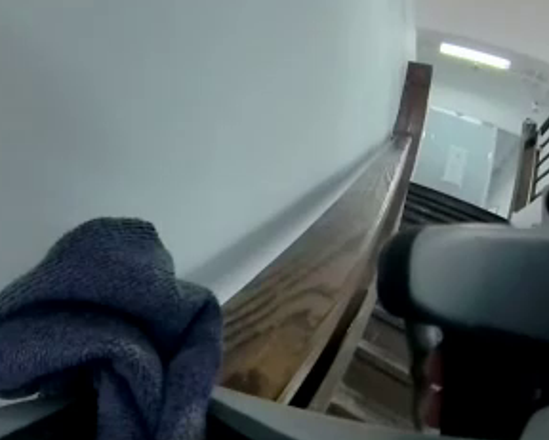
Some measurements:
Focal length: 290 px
Operator: How far away does the cloth near [115, 355] sit from the point where this was shot?
a: 69 mm b: 49 mm
Robot: a
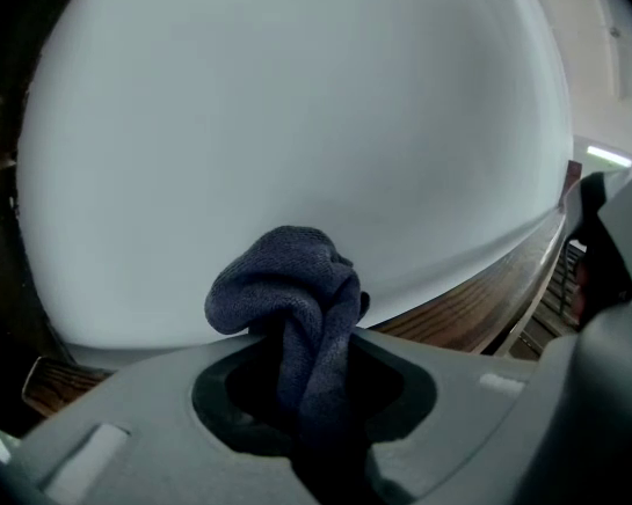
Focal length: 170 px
Operator: How far away does the cloth near [285, 297] sit from the point where this was shot?
a: 192 mm b: 90 mm
Robot: b
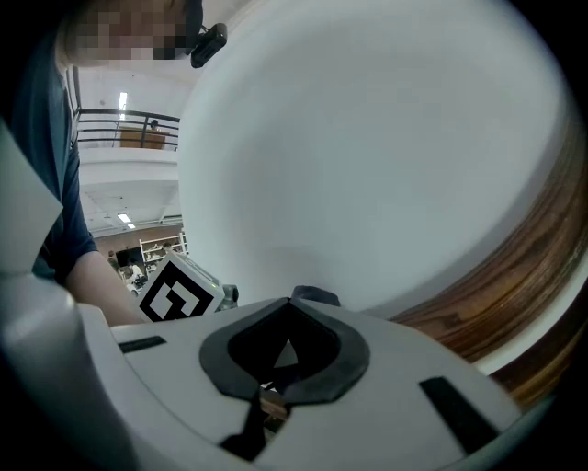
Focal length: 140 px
Operator: How far away does the spot at [317, 176] sit from the point where this was shot?
a: 91 mm b: 23 mm c: 46 mm d: 180 mm
Robot: d
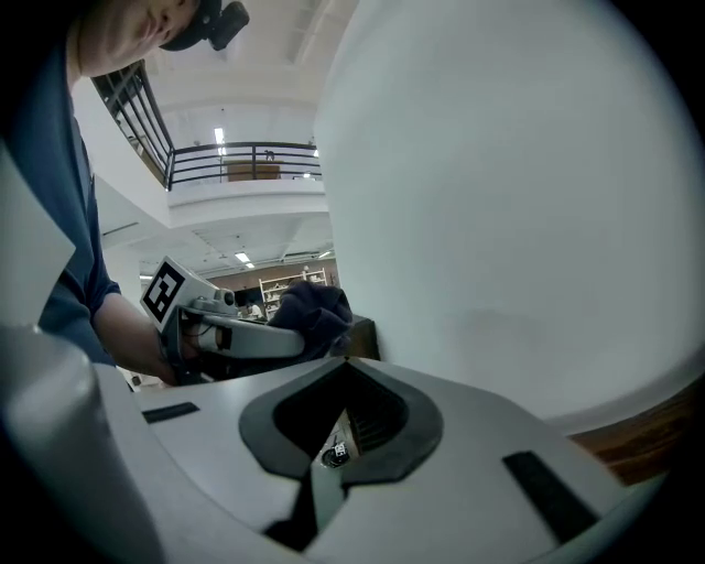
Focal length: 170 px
Operator: How far away does the spot at [474, 221] sit from the point where this was shot?
a: 187 mm b: 100 mm
Robot: a
